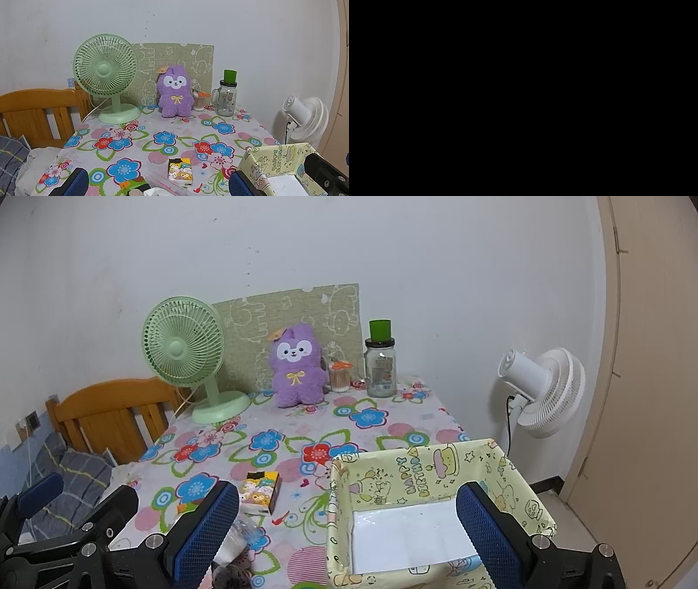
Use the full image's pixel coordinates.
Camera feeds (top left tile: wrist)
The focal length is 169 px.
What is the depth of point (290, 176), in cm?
30.4
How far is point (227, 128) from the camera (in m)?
0.56
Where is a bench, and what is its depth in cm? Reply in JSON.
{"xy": [233, 146], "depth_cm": 46.1}
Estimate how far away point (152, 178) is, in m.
0.35
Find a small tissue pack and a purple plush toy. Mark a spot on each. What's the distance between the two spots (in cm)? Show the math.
Small tissue pack: at (180, 172), depth ≈ 34.2 cm
Purple plush toy: at (175, 93), depth ≈ 63.3 cm
Difference across the image ≈ 21.5 cm
Depth difference = 63.3 − 34.2 = 29.1 cm
Distance = √(difference across the image² + depth difference²) = √(21.5² + 29.1²) = 36.2 cm
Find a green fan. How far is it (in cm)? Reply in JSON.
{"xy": [107, 78], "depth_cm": 49.6}
